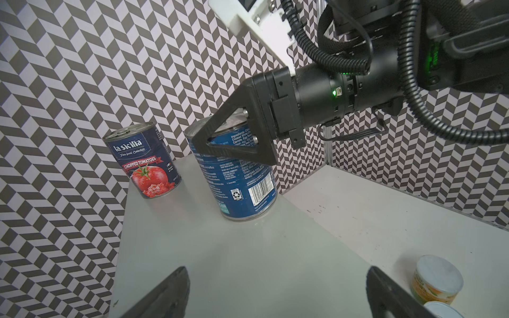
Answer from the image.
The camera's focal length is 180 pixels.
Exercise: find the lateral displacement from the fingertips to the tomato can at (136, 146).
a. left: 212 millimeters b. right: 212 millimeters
a.

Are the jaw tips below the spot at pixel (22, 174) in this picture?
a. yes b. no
a.

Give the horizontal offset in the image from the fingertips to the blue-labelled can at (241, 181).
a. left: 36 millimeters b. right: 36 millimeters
a.

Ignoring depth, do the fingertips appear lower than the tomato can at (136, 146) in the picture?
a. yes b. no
a.

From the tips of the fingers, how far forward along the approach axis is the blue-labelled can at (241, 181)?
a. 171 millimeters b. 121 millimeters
b.

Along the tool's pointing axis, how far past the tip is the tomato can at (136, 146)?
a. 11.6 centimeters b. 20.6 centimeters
b.

